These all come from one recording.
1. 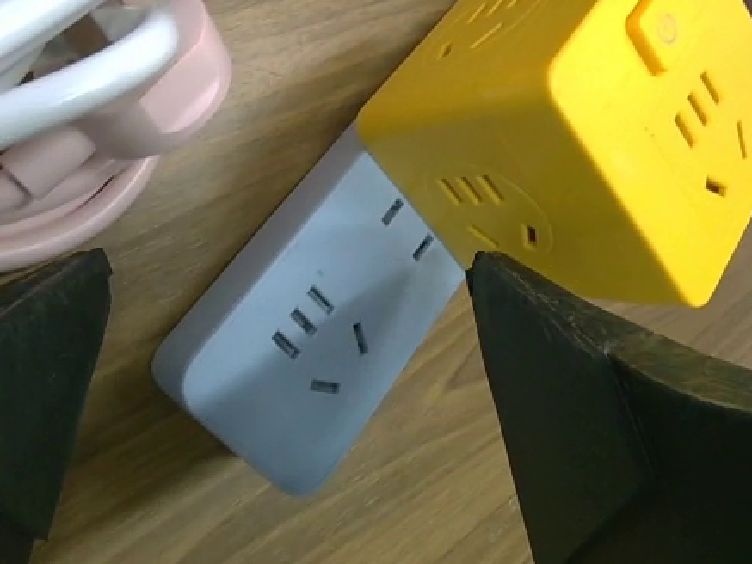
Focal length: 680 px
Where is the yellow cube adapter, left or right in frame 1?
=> Right
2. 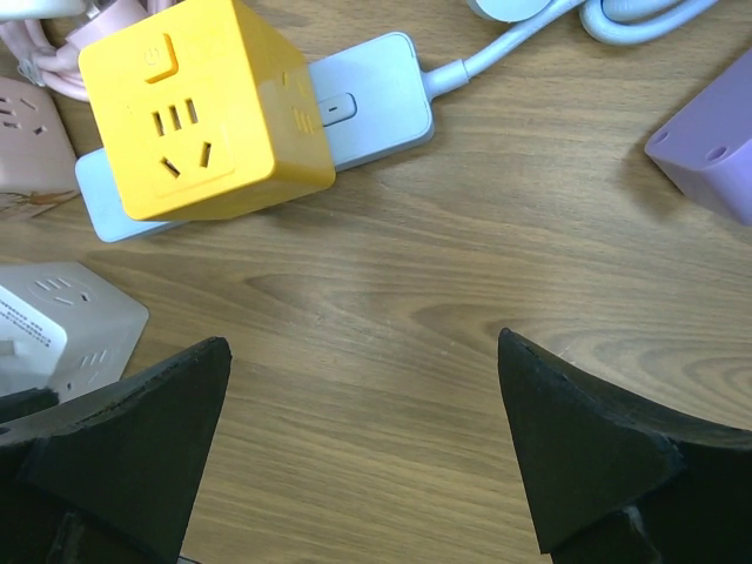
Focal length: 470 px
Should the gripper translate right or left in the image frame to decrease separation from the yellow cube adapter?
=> Left
